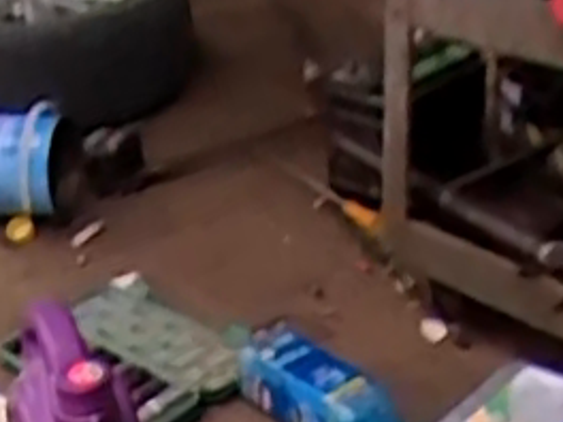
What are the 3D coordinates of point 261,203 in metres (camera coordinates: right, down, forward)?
(-0.030, -0.010, 1.725)

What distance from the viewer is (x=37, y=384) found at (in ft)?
2.985

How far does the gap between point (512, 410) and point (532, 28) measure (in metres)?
0.368

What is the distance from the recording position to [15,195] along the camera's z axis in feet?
5.453

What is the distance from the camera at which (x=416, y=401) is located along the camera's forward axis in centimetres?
128.2

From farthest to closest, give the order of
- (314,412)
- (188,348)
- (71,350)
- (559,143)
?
(559,143) > (188,348) > (314,412) > (71,350)

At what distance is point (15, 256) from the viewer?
5.123 feet

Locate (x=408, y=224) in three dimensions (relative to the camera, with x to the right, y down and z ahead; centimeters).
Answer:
(14.1, 1.6, 137.0)

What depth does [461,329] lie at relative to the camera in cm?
141.6

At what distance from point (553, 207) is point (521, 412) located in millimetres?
328

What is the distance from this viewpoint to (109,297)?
144.4cm

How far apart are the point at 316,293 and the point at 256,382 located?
0.926 ft

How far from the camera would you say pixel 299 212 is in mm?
1710

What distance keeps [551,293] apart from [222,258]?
0.497 metres

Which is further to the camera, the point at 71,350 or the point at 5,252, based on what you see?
the point at 5,252

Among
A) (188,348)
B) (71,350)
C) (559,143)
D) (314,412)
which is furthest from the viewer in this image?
(559,143)

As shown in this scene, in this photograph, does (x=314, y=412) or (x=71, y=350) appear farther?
(x=314, y=412)

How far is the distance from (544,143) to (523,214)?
180 millimetres

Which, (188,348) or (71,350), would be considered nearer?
(71,350)

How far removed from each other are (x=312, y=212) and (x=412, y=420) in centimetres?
53.7

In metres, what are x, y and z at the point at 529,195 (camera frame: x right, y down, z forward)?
(0.286, -0.018, 1.433)

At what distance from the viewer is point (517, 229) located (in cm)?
136.6

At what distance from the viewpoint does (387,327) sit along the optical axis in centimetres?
147.9
